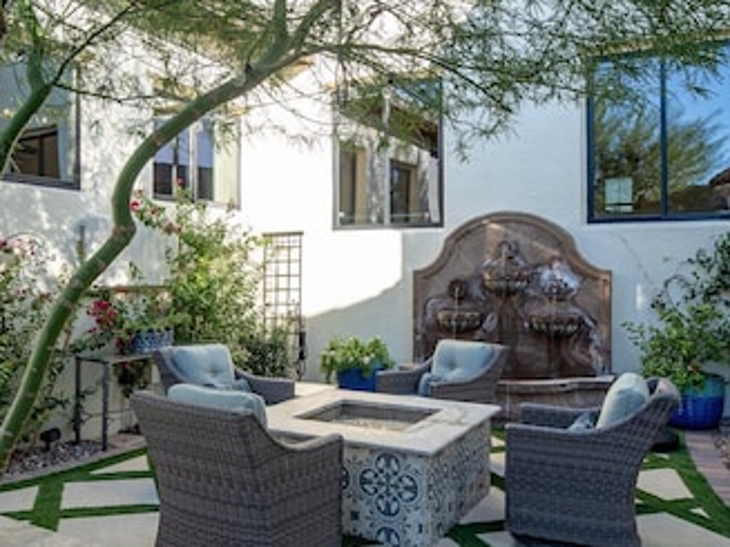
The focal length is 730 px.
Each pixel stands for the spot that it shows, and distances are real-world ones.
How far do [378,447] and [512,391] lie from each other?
351 cm

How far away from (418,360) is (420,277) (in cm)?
91

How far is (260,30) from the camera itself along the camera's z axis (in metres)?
2.72

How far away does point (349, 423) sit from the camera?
16.0 feet

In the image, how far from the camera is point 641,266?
771 centimetres

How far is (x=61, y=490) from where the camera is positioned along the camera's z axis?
192 inches

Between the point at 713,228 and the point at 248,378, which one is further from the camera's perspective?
the point at 713,228

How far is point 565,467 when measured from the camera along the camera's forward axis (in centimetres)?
397

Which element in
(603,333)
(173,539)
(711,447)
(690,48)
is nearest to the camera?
(690,48)

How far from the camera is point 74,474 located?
17.4 ft

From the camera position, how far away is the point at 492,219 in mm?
8100

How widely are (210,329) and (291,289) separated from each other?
1803 mm

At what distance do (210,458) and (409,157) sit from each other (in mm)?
5627

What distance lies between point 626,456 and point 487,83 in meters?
2.07

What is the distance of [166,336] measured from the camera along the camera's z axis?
6.79 metres

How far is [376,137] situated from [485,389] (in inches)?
123

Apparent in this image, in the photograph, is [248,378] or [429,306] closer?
[248,378]

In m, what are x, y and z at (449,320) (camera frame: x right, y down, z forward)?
(0.86, 0.48, 7.91)

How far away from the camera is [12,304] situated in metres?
5.52

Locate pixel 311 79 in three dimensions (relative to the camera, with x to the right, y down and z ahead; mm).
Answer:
(-286, -1012, 3771)

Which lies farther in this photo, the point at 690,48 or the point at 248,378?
the point at 248,378

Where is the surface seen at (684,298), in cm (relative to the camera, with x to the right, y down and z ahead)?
(307, 22, 755)

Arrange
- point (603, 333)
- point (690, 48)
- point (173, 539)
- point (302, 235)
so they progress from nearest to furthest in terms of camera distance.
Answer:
point (690, 48), point (173, 539), point (603, 333), point (302, 235)
